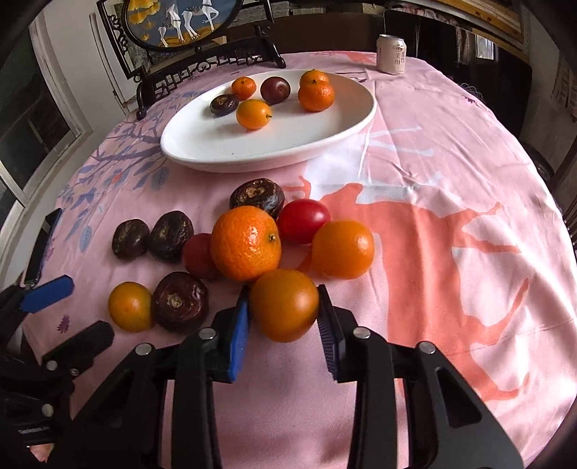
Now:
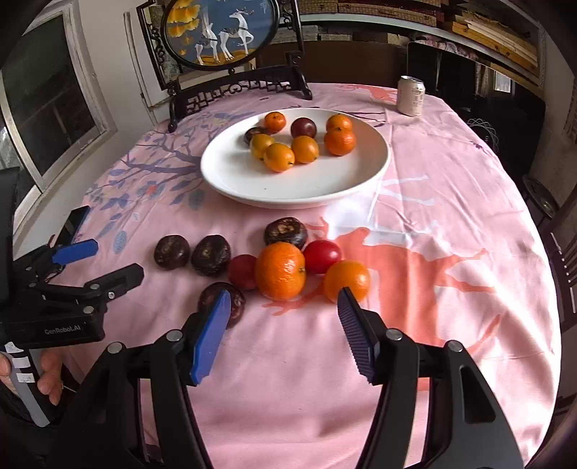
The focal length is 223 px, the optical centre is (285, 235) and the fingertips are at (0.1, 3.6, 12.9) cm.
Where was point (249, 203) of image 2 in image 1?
[212, 169]
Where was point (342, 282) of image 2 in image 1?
[336, 249]
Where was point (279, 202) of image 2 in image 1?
[245, 161]
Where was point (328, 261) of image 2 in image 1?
[313, 225]
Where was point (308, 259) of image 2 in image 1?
[284, 225]
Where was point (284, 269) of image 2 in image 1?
[243, 240]
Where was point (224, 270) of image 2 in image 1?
[181, 252]
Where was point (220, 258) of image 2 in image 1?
[178, 237]
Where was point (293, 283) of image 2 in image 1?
[259, 258]
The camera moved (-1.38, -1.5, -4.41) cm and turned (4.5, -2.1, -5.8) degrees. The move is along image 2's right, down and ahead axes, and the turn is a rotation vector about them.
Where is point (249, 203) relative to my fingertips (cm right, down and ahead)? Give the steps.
Match in image 1: (212, 169)
Lens distortion: too large to triangulate
Depth ≈ 22.6 cm
Right of the camera ≈ -3.8 cm
Down from the camera ≈ -3.3 cm
Offset = (right, down, depth) - fingertips = (-3.8, -3.3, 22.6) - (0.1, 3.6, 12.9) = (-3.9, -6.9, 9.7) cm
Would the fingertips close on that exact spot? no
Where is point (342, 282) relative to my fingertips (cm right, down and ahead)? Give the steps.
Match in image 1: (336, 249)
Lens distortion: too large to triangulate
Depth ≈ 15.4 cm
Right of the camera ≈ 4.1 cm
Down from the camera ≈ 3.4 cm
Offset = (right, down, depth) - fingertips = (4.1, 3.4, 15.4) - (0.1, 3.6, 12.9) = (4.0, -0.2, 2.5) cm
Would the fingertips close on that exact spot? no
